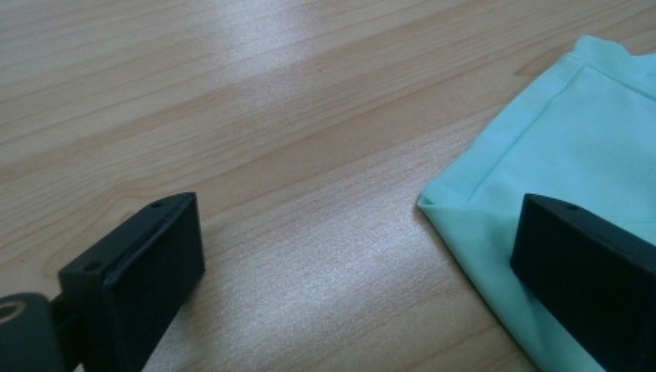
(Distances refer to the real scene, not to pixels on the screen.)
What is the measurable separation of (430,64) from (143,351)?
0.446 feet

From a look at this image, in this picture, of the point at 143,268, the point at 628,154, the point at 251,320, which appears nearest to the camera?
the point at 143,268

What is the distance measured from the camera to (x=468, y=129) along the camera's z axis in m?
0.12

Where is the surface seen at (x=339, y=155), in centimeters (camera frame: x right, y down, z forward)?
(0.4, -1.1, 11.7)

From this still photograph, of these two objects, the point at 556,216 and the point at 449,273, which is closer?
the point at 556,216

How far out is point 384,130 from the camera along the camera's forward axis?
0.401 feet

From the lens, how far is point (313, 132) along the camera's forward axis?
0.12m

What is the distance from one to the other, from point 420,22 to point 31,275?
0.558 ft

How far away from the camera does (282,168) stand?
11.4 centimetres

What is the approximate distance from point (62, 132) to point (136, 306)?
0.304 ft

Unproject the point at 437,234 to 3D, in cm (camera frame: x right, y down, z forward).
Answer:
(3.4, 1.5, 10.4)

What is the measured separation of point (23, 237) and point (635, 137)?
0.20m

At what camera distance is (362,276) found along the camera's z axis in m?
0.10

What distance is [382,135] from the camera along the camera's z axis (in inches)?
4.77

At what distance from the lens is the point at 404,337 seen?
9.0cm

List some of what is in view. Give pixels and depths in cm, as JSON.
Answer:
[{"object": "shirt", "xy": [464, 210], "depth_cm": 10.3}]

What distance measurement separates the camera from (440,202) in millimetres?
105

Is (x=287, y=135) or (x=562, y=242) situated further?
(x=287, y=135)
